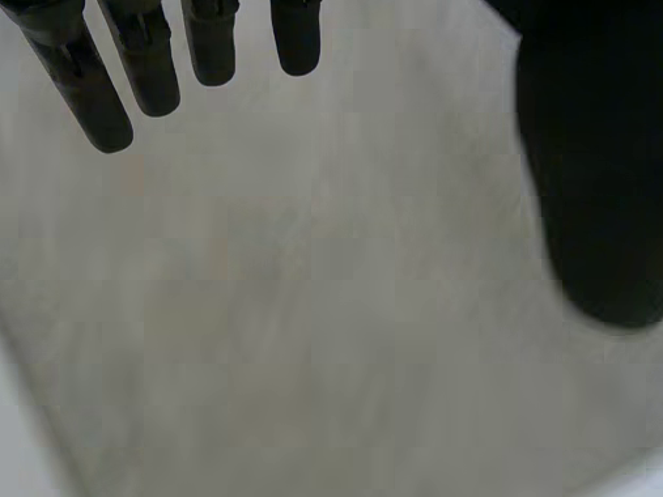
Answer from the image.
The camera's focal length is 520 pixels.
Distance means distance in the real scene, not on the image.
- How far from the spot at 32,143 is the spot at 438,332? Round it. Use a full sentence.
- The actual distance between the spot at 438,332 and the spot at 32,143 is close to 21 inches.
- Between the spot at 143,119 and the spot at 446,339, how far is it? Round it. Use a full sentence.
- The spot at 446,339 and the spot at 143,119 sit about 18 inches from each other.
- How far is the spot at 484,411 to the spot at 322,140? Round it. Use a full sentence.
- The straight-line distance between the spot at 484,411 and the spot at 322,140 is 15 inches.
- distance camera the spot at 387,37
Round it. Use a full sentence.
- The distance from the camera to the spot at 387,37 is 26 inches.
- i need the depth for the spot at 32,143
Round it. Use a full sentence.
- The spot at 32,143 sits 23 inches from the camera.
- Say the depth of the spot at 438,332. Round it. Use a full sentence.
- The camera's distance to the spot at 438,332 comes out to 24 inches.
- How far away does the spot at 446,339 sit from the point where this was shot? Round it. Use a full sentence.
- In camera coordinates, the spot at 446,339 has a depth of 24 inches.
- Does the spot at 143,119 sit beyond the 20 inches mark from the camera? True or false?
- True
